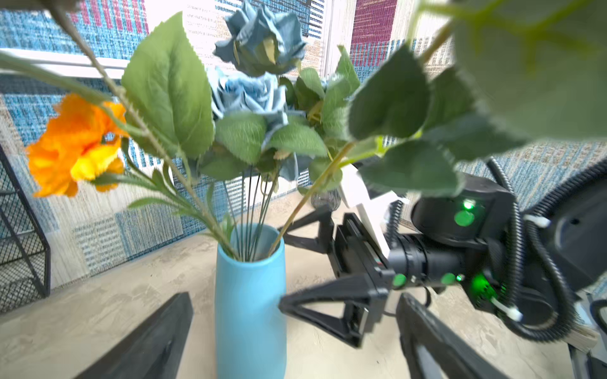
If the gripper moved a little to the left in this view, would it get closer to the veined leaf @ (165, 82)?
yes
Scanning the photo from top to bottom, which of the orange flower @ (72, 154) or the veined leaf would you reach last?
the orange flower
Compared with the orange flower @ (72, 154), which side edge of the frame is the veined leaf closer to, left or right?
right
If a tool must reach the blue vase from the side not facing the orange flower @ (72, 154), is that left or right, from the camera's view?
right
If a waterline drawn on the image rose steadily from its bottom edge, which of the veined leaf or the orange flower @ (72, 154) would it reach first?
the orange flower
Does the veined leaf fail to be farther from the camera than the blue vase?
yes
